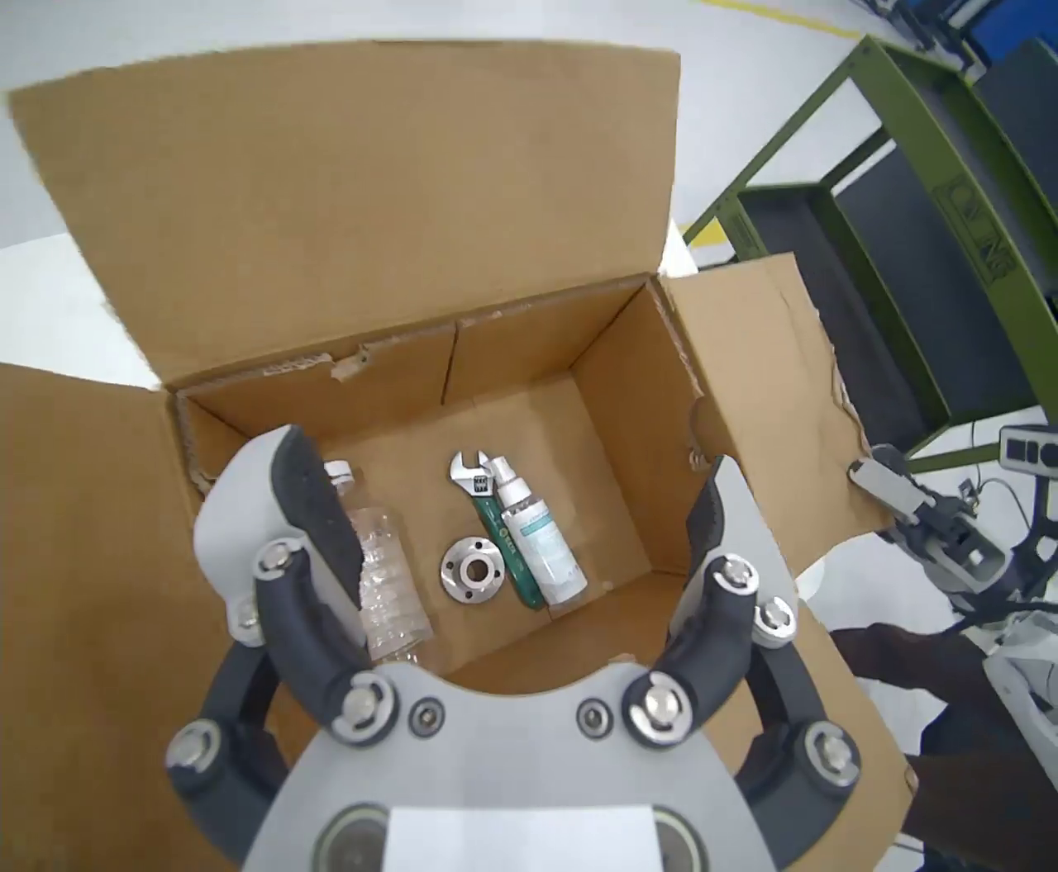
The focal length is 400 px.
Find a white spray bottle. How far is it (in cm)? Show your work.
Pixel: (540, 547)
Edges: (495, 457), (571, 600)
Apparent size = sqrt((571 - 495)^2 + (600 - 457)^2) = 162 px
Actual size ≈ 13.5 cm
Distance from the camera = focal length * actual size / apparent size = 400 * 13.5 / 162 = 33.3 cm
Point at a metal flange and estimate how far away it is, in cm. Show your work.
Pixel: (474, 569)
Edges: (456, 540), (488, 600)
Apparent size = sqrt((488 - 456)^2 + (600 - 540)^2) = 68 px
Actual size ≈ 5.8 cm
Distance from the camera = focal length * actual size / apparent size = 400 * 5.8 / 68 = 34.1 cm
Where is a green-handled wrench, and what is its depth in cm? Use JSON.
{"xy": [504, 547], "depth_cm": 35.0}
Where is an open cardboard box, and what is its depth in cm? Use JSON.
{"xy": [356, 206], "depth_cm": 17.8}
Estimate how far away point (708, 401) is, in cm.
26.9
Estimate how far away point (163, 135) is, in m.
0.14
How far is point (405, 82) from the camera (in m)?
0.16
